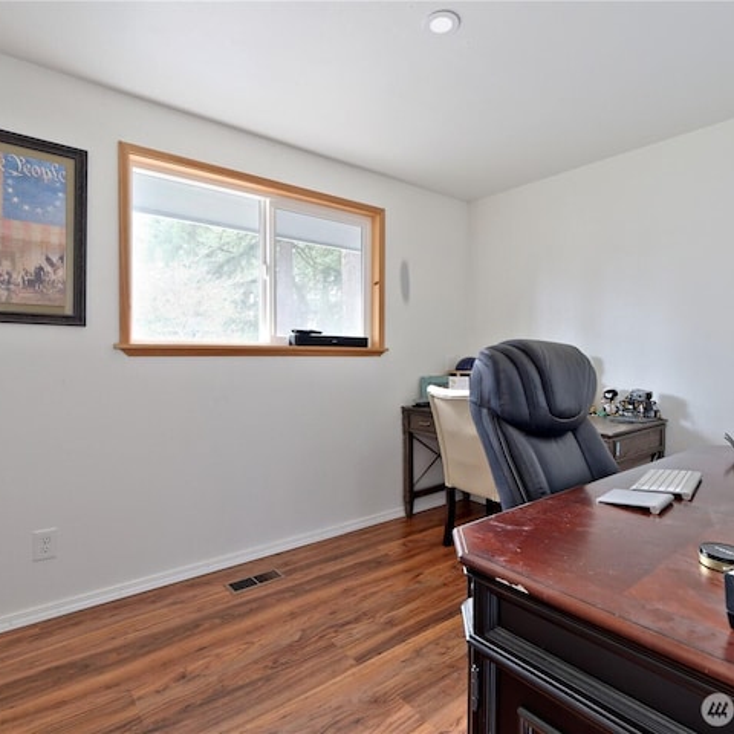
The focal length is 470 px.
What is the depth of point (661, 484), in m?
1.254
